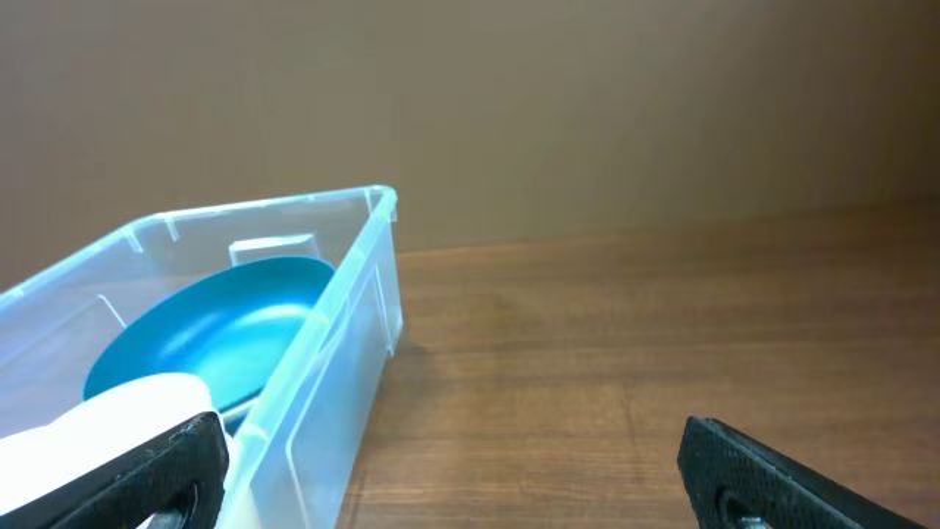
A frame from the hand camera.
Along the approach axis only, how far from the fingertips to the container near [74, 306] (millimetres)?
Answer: The container near [74, 306]: 259 mm.
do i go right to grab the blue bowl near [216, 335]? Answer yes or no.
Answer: No.
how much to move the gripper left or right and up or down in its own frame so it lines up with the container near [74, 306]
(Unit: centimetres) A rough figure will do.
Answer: The sideways and vertical offset from the gripper's axis to the container near [74, 306] is 32 cm to the left and 12 cm down.
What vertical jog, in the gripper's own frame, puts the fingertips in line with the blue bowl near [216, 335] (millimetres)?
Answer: The up/down move of the end effector in its own frame that lines it up with the blue bowl near [216, 335] is 171 mm down.
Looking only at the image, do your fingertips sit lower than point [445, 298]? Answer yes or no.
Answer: Yes.
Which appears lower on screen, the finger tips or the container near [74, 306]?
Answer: The finger tips are lower in the image.
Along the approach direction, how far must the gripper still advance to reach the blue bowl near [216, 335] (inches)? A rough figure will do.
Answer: 12 in forward.
